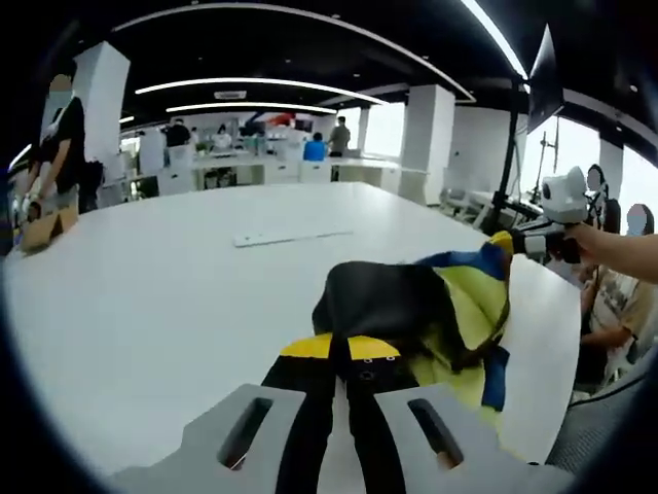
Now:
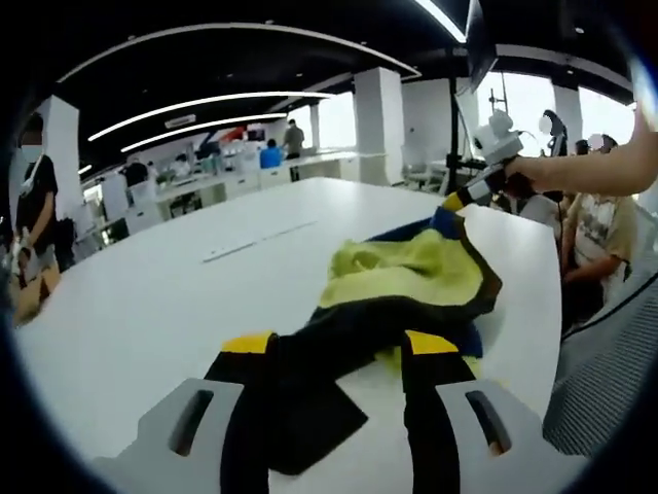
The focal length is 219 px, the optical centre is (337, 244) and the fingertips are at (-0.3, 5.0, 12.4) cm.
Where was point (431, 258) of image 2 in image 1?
[464, 293]
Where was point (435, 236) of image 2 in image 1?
[475, 271]
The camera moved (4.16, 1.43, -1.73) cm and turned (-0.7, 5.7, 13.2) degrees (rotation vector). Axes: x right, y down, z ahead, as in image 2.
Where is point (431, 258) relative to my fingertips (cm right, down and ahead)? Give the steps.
Same point in image 1: (464, 293)
Lens distortion: too large to triangulate
Depth by eye ≈ 28.2 cm
Right of the camera ≈ 12.9 cm
Down from the camera ≈ 2.0 cm
Offset = (right, down, depth) - fingertips = (12.9, 2.0, 28.2) - (-0.3, 5.0, 12.4) = (13.2, -3.0, 15.8) cm
Between the fingers? no
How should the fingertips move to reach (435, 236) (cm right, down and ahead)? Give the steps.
Same point in image 1: (475, 271)
Lens distortion: too large to triangulate
Depth by eye ≈ 29.3 cm
Right of the camera ≈ 14.0 cm
Down from the camera ≈ -1.1 cm
Offset = (right, down, depth) - fingertips = (14.0, -1.1, 29.3) - (-0.3, 5.0, 12.4) = (14.3, -6.1, 16.9) cm
Between the fingers? no
